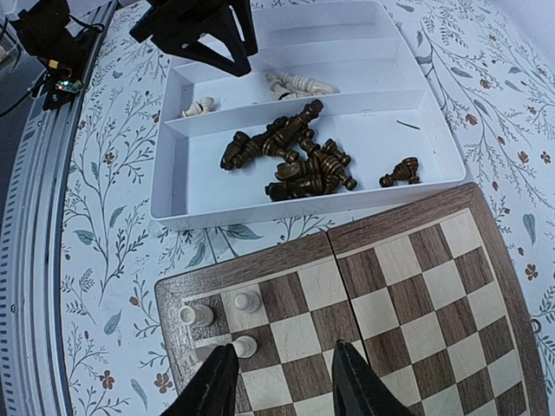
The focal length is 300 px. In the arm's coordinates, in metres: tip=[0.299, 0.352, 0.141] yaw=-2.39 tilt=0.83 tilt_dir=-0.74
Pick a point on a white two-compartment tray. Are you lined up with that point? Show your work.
White two-compartment tray: at (348, 45)
Going straight down, the gripper lands at: (296, 338)
Error right in the picture ≈ 0.072 m
Error up in the picture ≈ 0.286 m
Picture right, in the arm's axes = (cos(yaw), sin(yaw)) = (cos(-2.39), sin(-2.39)) = (-0.731, -0.683)
Picture up, in the arm's axes = (-sin(yaw), cos(yaw)) = (0.683, -0.731)
Move = error right × picture right + error up × picture up = 0.072 × (-0.731, -0.683) + 0.286 × (0.683, -0.731) = (0.143, -0.258) m
New position = tip + move = (0.299, 0.352) + (0.143, -0.258) = (0.442, 0.094) m
Length of the move = √(0.143² + (-0.258)²) = 0.295 m
Lined up (within 0.02 m)? 0.295 ≥ 0.02, so no
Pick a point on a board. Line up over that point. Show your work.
Board: at (401, 282)
Going straight down, the gripper lands at: (296, 338)
Error right in the picture ≈ 0.079 m
Error up in the picture ≈ 0.035 m
Picture right, in the arm's axes = (cos(yaw), sin(yaw)) = (cos(-2.39), sin(-2.39)) = (-0.731, -0.683)
Picture up, in the arm's axes = (-sin(yaw), cos(yaw)) = (0.683, -0.731)
Move = error right × picture right + error up × picture up = 0.079 × (-0.731, -0.683) + 0.035 × (0.683, -0.731) = (-0.034, -0.080) m
New position = tip + move = (0.299, 0.352) + (-0.034, -0.080) = (0.265, 0.272) m
Length of the move = √((-0.034)² + (-0.080)²) = 0.087 m
Lined up before moving (within 0.02 m)? 0.087 ≥ 0.02, so no
